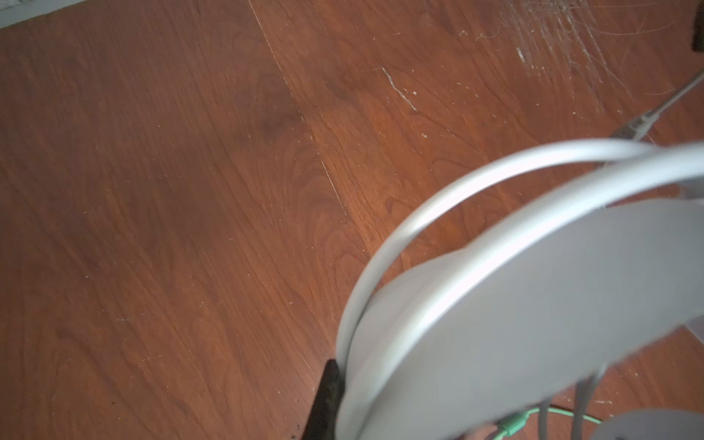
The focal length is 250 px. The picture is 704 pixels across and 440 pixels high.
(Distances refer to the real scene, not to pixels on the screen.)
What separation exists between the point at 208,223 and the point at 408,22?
0.894 feet

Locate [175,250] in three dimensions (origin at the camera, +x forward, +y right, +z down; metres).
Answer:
(0.213, -0.148, 0.018)

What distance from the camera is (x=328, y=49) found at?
9.61 inches

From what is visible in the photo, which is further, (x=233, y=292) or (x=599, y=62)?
(x=599, y=62)

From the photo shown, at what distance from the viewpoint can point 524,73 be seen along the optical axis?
26.5cm

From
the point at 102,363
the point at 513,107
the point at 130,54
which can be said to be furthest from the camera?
the point at 513,107

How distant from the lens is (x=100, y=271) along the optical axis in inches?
8.10

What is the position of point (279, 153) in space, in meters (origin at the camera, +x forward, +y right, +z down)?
(0.230, -0.062, -0.065)

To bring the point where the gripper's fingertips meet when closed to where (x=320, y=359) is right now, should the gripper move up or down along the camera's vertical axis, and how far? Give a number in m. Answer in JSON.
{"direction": "down", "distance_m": 0.056}

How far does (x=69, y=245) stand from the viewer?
0.205 metres

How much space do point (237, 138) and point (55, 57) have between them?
0.551 ft

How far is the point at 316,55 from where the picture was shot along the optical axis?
242mm

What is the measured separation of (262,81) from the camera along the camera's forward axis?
23.4 centimetres

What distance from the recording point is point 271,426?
0.209 meters

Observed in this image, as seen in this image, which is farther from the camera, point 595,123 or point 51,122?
point 595,123

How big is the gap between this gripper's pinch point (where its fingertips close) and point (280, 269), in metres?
0.140

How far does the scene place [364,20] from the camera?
0.251 meters

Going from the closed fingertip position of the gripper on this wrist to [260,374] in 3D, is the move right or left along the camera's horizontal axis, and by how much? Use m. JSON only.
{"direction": "left", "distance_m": 0.072}

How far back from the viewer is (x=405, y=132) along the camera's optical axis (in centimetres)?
24.5

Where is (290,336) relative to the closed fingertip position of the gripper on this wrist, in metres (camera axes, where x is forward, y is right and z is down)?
(0.122, -0.048, 0.038)

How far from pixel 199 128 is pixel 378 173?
0.169m

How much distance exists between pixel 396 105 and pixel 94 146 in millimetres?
275

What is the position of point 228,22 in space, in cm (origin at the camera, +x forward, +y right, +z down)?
(23.6, -11.3, -18.4)

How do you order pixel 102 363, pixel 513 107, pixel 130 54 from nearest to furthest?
1. pixel 102 363
2. pixel 130 54
3. pixel 513 107

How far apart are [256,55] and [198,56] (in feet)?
0.174

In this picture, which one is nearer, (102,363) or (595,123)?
(102,363)

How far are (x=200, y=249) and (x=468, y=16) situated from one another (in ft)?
1.141
